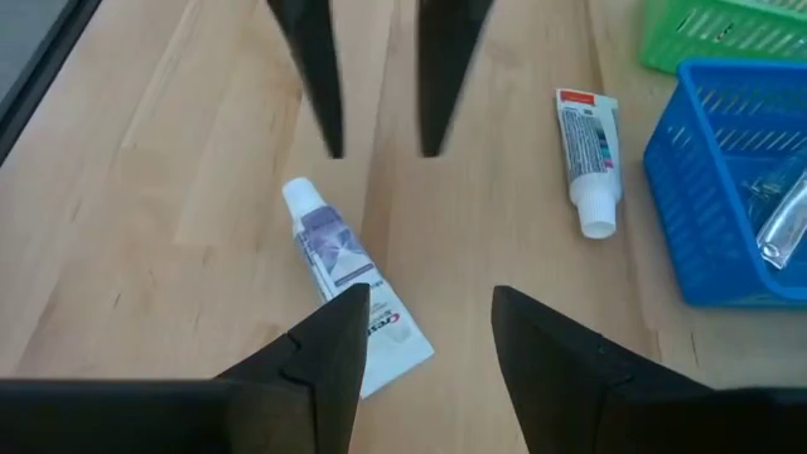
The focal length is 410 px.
The left/right displacement of the green tray @ (x=747, y=29) relative to the tool tip is 17 cm right.
To line the gripper up with the tube @ (x=586, y=109), it should move 10 cm right and 4 cm up.
Moving straight along its axis, the tool tip reaches the level of the green tray @ (x=747, y=29) after 14 cm.
Depth-wise, along the approach, the tube @ (x=586, y=109) lies in front of the fingers by 15 cm.
